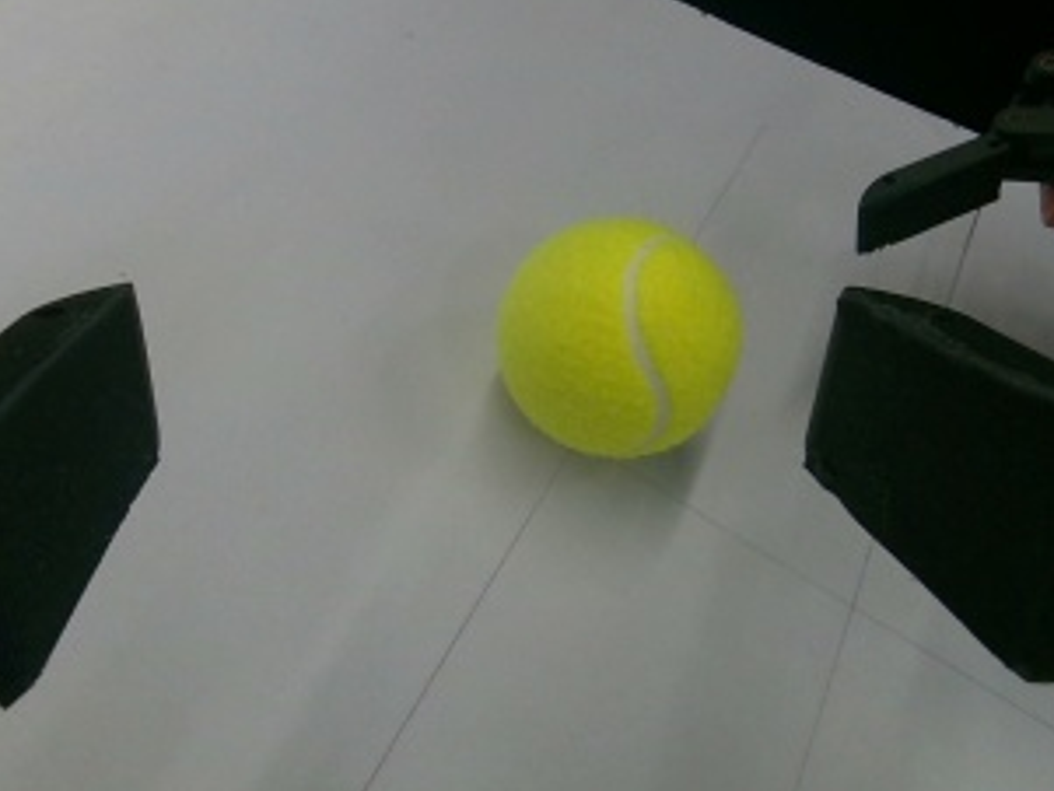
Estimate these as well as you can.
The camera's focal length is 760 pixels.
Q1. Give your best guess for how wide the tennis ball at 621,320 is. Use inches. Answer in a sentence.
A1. The tennis ball at 621,320 has a width of 2.4 inches.

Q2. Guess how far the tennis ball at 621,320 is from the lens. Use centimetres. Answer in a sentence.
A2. Seen from the camera, the tennis ball at 621,320 lies at a depth of 18.4 centimetres.

